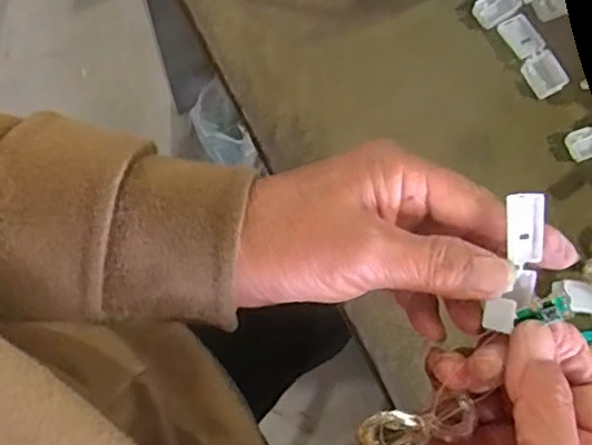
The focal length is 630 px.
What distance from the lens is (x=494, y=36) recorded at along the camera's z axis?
40.6 centimetres

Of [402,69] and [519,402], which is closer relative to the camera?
[519,402]

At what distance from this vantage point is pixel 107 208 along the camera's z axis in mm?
233

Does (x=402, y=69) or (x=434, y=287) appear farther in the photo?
(x=402, y=69)

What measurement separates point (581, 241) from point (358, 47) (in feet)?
0.589

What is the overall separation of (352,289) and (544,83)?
232 millimetres

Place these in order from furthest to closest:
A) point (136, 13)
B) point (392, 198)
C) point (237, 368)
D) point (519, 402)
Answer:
point (136, 13) → point (237, 368) → point (392, 198) → point (519, 402)

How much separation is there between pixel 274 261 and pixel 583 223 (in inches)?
9.21

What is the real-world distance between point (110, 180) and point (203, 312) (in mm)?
64

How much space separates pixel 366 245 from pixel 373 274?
0.011 m

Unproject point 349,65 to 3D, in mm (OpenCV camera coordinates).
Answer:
(33, -98, 392)

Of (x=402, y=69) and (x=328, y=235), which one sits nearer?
(x=328, y=235)

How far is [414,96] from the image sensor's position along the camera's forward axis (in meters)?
0.388

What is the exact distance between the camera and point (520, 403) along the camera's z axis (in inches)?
8.74

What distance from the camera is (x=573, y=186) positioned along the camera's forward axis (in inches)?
15.19

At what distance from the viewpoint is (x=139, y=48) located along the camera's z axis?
1152mm

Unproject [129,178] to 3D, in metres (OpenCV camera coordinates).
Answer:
(-0.063, -0.017, 0.241)

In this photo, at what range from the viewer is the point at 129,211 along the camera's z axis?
23.6 centimetres

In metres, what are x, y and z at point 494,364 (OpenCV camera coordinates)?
(0.073, 0.052, 0.233)

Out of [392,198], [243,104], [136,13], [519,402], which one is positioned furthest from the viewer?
[136,13]

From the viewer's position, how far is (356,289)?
0.238 m

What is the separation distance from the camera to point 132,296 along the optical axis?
0.250 metres

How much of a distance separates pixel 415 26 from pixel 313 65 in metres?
0.074
